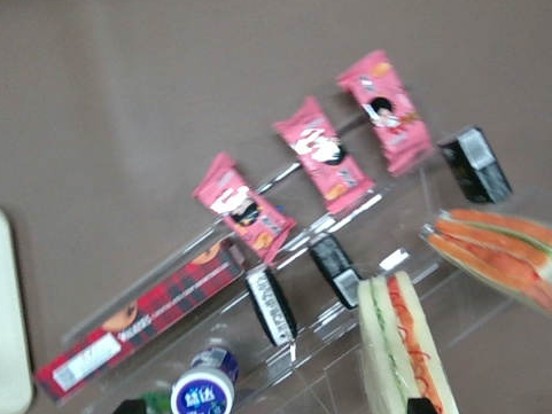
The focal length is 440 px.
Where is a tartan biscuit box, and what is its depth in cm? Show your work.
Position in the image: (124, 330)
Opposite edges: (128, 303), (154, 338)
Size in pixels = sqrt((154 - 128)^2 + (338 - 303)^2) = 44 px
Physical size ≈ 4.4 cm
Depth = focal length * physical size / size in pixels = 440 * 4.4 / 44 = 44.0 cm
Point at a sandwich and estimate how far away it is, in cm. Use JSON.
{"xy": [402, 365], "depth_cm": 35.4}
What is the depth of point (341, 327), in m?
0.57
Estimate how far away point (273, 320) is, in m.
0.42
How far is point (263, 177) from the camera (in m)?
0.55
